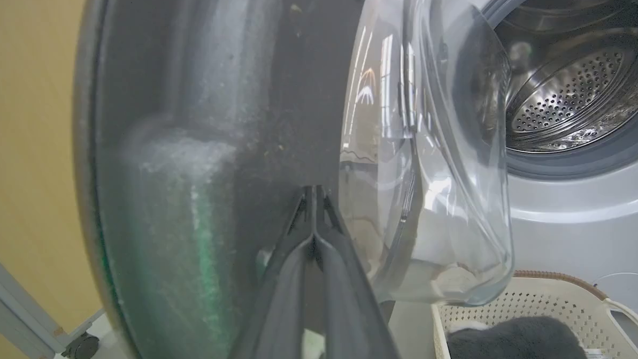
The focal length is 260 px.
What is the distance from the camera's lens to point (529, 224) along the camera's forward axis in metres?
0.483

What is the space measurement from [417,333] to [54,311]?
713 millimetres

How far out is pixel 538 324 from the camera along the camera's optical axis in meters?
0.416

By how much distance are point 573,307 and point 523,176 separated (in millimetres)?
257

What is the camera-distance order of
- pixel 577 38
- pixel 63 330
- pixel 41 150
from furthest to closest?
pixel 577 38 > pixel 63 330 > pixel 41 150

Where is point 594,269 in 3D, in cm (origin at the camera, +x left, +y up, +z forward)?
(-53.2, -17.5, 47.2)

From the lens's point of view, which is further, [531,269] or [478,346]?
[531,269]

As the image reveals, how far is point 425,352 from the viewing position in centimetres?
50.5

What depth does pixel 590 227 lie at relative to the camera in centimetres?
44.0

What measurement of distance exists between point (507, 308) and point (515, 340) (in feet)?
0.357

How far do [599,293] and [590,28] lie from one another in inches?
22.43

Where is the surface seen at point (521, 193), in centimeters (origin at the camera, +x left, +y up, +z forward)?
(-38.0, -2.6, 48.0)

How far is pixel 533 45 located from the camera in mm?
633

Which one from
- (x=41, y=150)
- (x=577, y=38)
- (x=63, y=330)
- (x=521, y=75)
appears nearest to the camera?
(x=41, y=150)

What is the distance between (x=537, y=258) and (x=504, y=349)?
208mm

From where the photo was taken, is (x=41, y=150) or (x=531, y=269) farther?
(x=531, y=269)

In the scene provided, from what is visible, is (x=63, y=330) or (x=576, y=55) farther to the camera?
(x=576, y=55)

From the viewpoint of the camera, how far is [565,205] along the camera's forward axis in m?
0.456

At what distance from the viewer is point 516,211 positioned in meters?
0.494

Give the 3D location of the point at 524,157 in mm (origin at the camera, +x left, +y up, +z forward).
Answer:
(-368, 39, 455)

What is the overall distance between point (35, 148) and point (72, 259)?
0.208 metres

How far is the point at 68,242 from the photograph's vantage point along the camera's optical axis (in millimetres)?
452

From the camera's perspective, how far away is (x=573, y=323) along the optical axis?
1.457 ft
